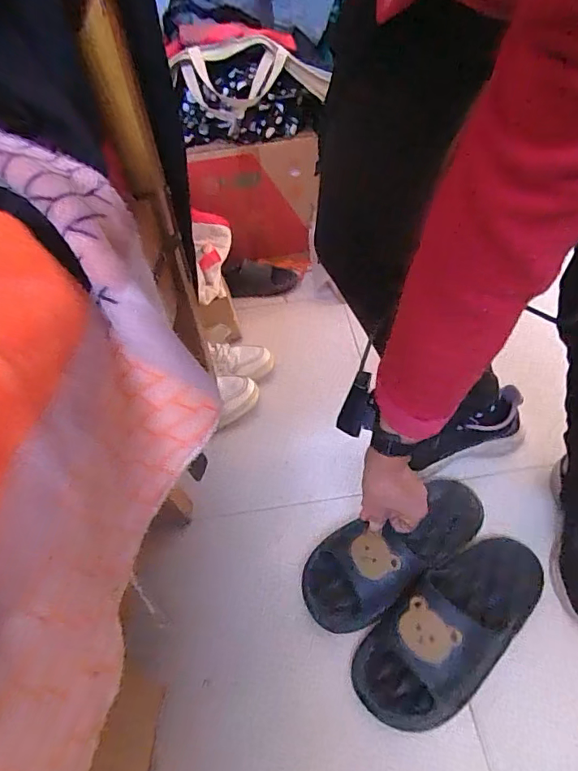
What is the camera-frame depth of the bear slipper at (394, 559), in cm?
65.1
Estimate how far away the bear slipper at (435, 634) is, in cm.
58.5
